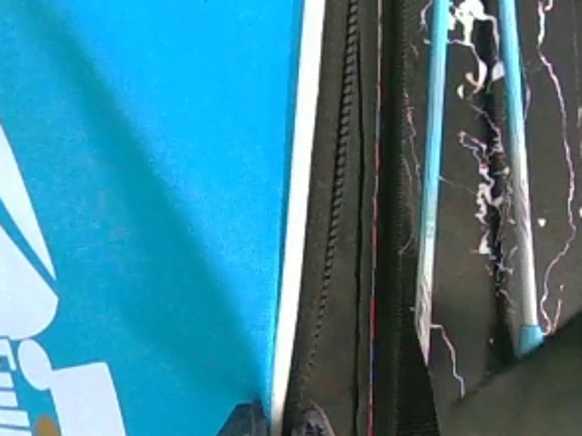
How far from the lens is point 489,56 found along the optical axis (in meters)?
0.370

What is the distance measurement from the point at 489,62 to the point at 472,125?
0.032 metres

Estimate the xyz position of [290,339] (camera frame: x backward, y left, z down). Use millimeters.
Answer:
(-133, 0, 21)

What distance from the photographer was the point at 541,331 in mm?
374

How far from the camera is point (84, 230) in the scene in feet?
0.549

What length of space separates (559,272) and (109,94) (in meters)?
0.284

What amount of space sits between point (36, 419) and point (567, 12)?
32.0 centimetres

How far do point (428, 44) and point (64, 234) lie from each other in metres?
0.227

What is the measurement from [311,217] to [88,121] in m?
0.057

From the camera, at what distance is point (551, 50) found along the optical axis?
385 millimetres

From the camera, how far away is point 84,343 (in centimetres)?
17.3

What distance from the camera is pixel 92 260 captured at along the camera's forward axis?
16.8cm

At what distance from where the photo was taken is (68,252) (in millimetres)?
171

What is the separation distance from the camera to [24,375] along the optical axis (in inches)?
7.39

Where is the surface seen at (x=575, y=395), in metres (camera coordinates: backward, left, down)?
(-0.275, -0.103, 0.064)

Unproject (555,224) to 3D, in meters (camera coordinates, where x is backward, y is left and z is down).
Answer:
(-0.381, -0.129, 0.004)

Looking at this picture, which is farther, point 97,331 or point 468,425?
point 468,425

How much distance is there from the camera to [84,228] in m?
0.167

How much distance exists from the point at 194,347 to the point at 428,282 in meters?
0.206
